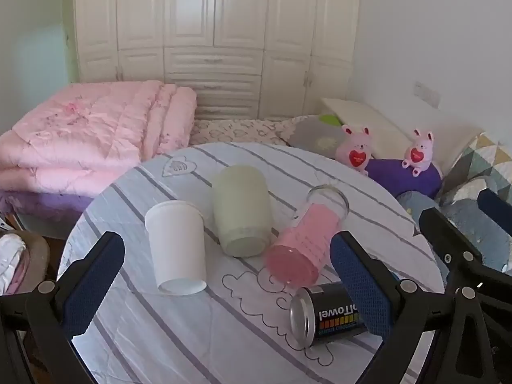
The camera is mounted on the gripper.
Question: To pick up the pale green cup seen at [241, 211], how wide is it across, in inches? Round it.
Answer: 3 inches.

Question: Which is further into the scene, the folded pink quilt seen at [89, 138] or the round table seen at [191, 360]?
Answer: The folded pink quilt.

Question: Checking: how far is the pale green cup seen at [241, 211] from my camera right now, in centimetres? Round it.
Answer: 28 centimetres.

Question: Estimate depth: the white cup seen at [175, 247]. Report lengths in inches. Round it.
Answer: 10 inches.

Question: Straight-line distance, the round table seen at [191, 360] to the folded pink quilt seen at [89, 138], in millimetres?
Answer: 868 millimetres.

